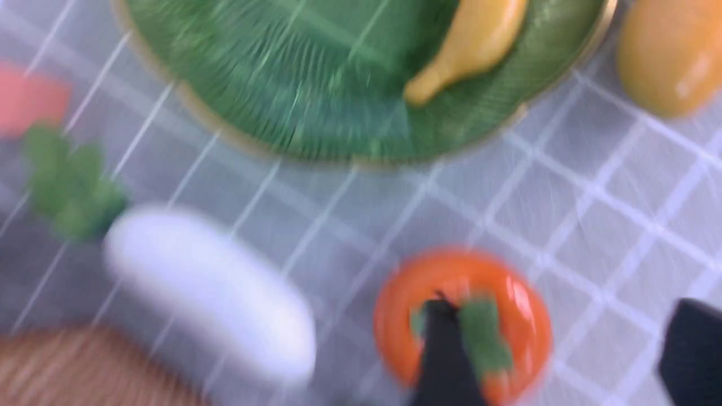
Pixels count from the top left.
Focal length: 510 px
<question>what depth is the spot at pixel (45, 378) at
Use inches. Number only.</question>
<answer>9.0</answer>
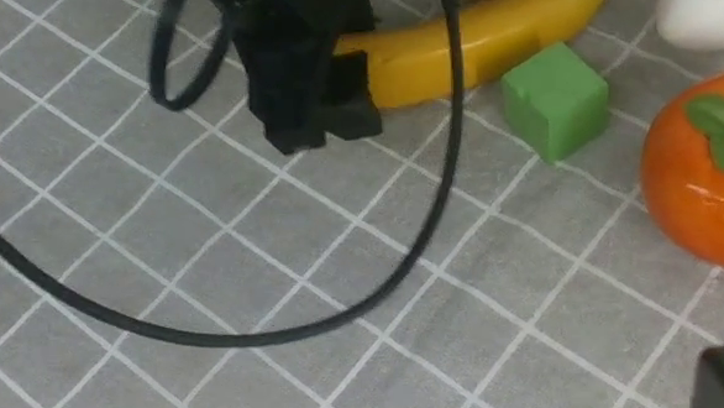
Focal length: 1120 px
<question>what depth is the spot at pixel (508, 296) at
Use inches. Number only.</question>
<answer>19.5</answer>
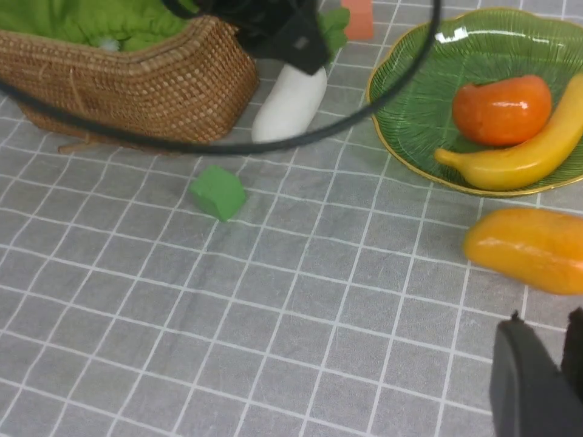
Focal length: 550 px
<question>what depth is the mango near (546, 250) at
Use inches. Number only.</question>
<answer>16.0</answer>
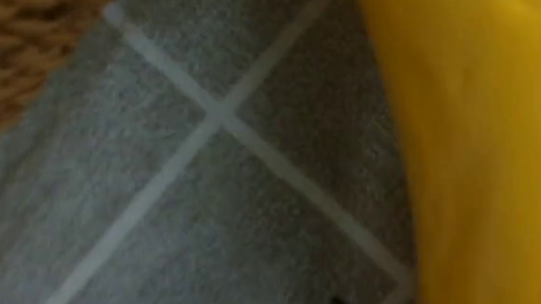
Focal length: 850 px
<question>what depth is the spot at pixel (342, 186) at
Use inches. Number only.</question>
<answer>5.2</answer>
